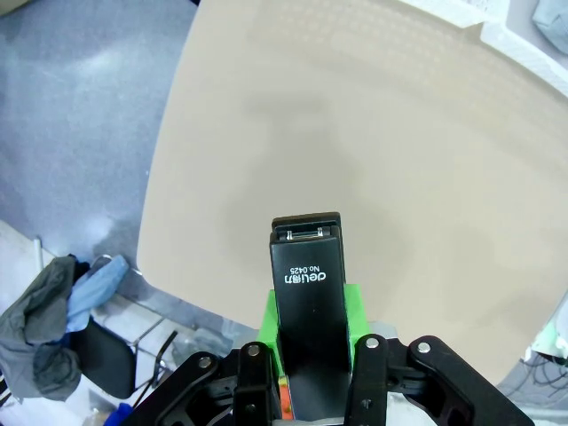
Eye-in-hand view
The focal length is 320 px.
Q1. Depth-wise, which is further back, the spot at pixel (x=79, y=273) or the spot at pixel (x=210, y=218)?
A1. It would be the spot at pixel (x=79, y=273).

Q2. How much farther from the camera is the spot at pixel (x=147, y=91) than the spot at pixel (x=264, y=87)? (Unit: centimetres)
A2. The spot at pixel (x=147, y=91) is farther by 93.4 cm.

Q3. How far back from the lens is the spot at pixel (x=370, y=287)? (Unit: centimetres)
A3. Depth: 37.4 cm.

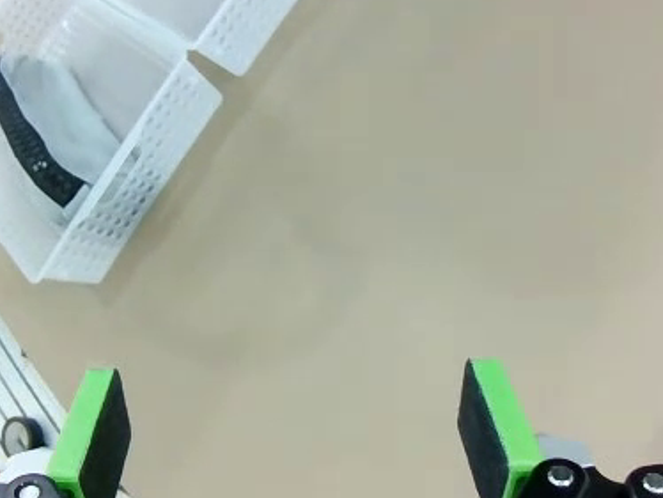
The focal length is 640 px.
Q4. Depth-wise, which is further back, the spot at pixel (x=307, y=87) or the spot at pixel (x=546, y=220)?
A4. It would be the spot at pixel (x=307, y=87).

Q5. How much farther from the camera is the spot at pixel (x=378, y=64) than the spot at pixel (x=406, y=443)? (Unit: centimetres)
A5. The spot at pixel (x=378, y=64) is farther by 6.5 cm.

Q6. How far back from the lens is the spot at pixel (x=169, y=50)? (Unit: centimetres)
A6. Depth: 48.3 cm.

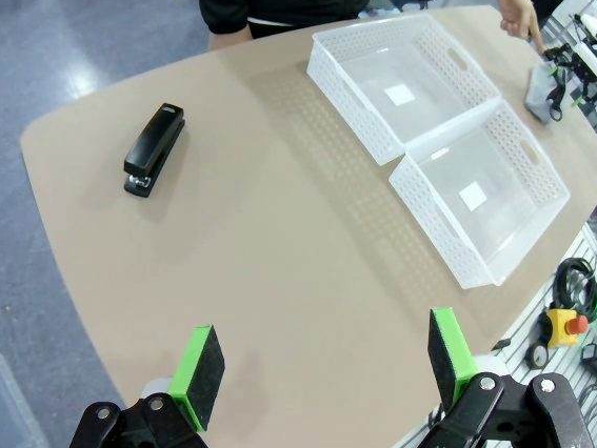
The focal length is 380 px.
Q7. Depth-wise, which is further back, the spot at pixel (x=28, y=429) or the spot at pixel (x=350, y=58)?
A7. It would be the spot at pixel (x=28, y=429).

Q8. How much farther from the camera is the spot at pixel (x=2, y=354) than the spot at pixel (x=476, y=76)? (Unit: centimetres)
A8. The spot at pixel (x=2, y=354) is farther by 39.6 cm.

Q9. How far back from the lens is the spot at pixel (x=205, y=120)? (Unit: centimetres)
A9. Depth: 49.3 cm.

